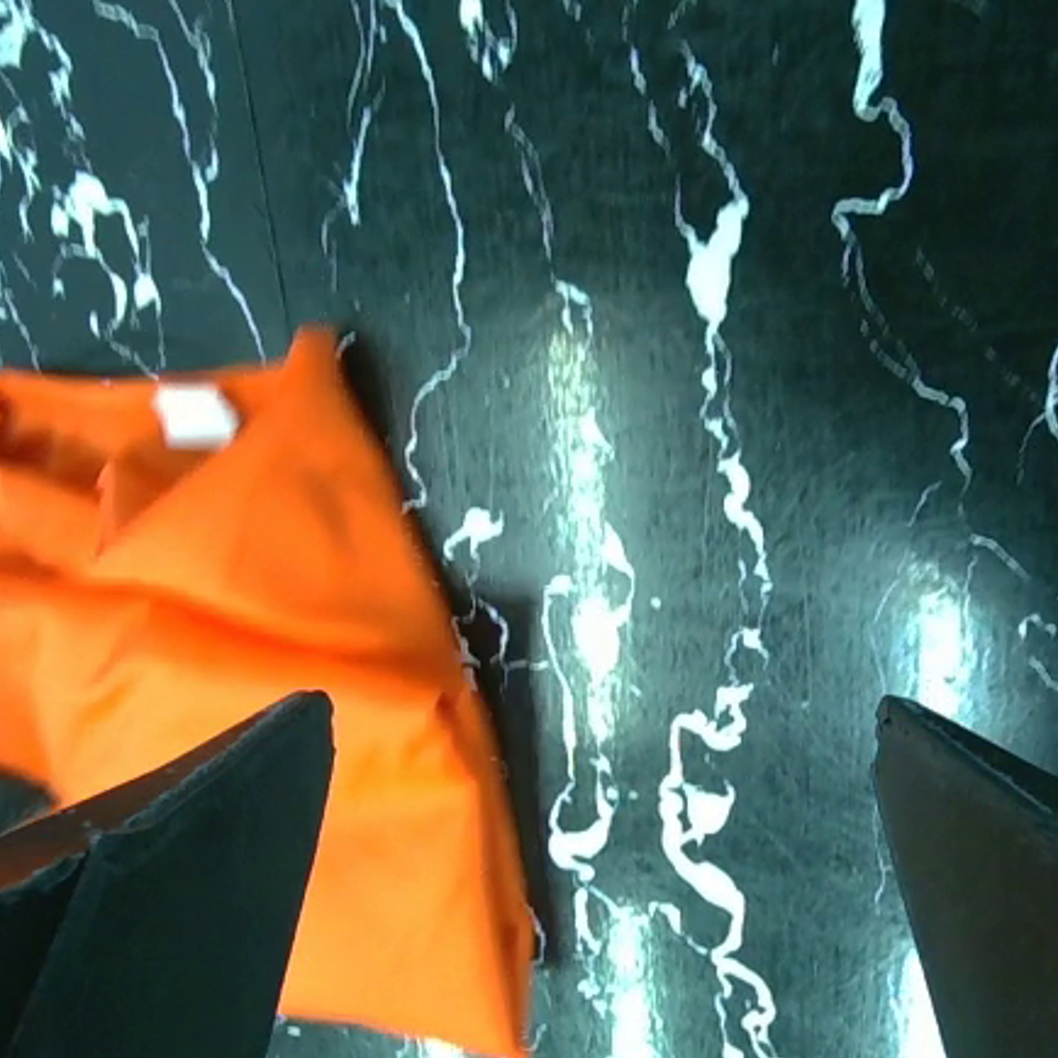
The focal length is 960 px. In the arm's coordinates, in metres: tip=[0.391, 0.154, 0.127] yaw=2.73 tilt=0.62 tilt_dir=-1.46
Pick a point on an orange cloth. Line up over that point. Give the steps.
Orange cloth: at (113, 596)
Where the gripper would land: (748, 526)
Error right in the image ≈ -0.193 m
Error up in the image ≈ -0.031 m
Image right, in the arm's axes = (cos(yaw), sin(yaw)) = (cos(2.73), sin(2.73)) = (-0.916, 0.400)
Image up, in the arm's axes = (-sin(yaw), cos(yaw)) = (-0.400, -0.916)
Move = error right × image right + error up × image up = -0.193 × (-0.916, 0.400) + (-0.031) × (-0.400, -0.916) = (0.189, -0.049) m
Target = tip + move = (0.391, 0.154) + (0.189, -0.049) = (0.580, 0.105) m
Distance to move = √(0.189² + (-0.049)²) = 0.195 m
Lined up before moving (within 0.02 m)? 0.195 ≥ 0.02, so no
